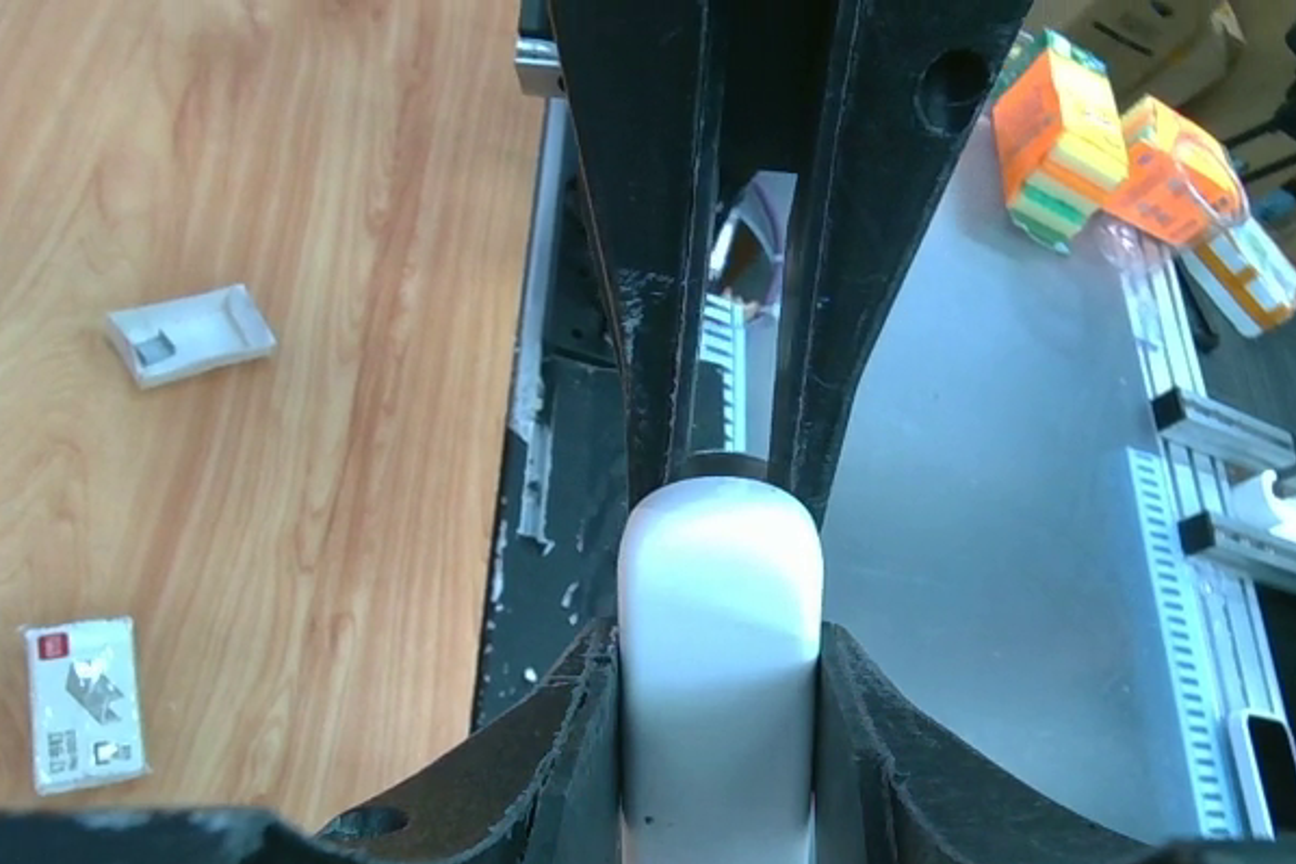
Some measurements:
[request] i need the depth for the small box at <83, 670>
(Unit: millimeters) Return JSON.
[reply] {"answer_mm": 312}
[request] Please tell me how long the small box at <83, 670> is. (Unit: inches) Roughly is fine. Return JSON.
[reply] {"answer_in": 2}
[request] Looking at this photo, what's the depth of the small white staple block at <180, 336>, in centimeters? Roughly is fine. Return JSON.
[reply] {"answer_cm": 38}
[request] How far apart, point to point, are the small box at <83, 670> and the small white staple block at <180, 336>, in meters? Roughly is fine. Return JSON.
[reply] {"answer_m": 0.15}
